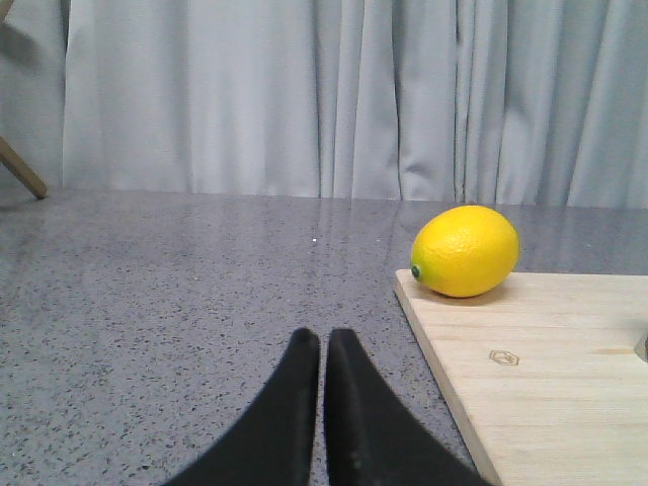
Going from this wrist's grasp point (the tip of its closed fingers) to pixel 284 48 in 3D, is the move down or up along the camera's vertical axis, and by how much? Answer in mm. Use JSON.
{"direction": "up", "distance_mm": 268}

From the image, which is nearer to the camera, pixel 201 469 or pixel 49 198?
pixel 201 469

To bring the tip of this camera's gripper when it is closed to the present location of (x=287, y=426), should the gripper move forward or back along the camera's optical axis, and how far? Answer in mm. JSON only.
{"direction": "back", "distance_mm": 42}

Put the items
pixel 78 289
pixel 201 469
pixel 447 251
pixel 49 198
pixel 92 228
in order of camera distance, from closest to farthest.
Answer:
pixel 201 469 < pixel 447 251 < pixel 78 289 < pixel 92 228 < pixel 49 198

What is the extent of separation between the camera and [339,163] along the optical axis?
72.9 centimetres

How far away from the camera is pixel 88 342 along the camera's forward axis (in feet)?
1.08

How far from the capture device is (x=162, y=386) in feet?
0.94

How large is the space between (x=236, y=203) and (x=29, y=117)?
1.002 feet

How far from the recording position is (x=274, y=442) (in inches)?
2.74

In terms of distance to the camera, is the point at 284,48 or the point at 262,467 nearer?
the point at 262,467

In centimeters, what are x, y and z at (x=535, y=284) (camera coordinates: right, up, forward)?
(17.3, -5.0, 41.2)

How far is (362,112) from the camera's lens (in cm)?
69.9

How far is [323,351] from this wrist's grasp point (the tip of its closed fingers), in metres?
0.19

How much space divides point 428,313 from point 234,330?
0.450 ft

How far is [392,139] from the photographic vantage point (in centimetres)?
73.0

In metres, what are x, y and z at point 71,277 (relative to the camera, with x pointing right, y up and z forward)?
(-0.214, -0.047, 0.426)

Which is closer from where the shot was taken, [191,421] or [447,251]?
[191,421]

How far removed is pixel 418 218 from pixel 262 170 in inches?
9.27

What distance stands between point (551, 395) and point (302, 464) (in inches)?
9.51

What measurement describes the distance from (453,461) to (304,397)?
0.084 ft

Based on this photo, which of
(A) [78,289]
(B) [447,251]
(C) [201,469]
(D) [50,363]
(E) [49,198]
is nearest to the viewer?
(C) [201,469]

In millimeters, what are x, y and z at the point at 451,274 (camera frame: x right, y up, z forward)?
(89, -37, 353)

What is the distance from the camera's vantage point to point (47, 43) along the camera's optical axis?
2.175ft

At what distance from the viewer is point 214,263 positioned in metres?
0.47

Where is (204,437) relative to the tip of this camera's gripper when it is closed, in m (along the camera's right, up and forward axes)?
(-0.059, -0.073, 0.133)

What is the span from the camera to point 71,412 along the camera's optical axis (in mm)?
263

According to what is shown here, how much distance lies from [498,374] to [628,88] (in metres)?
0.62
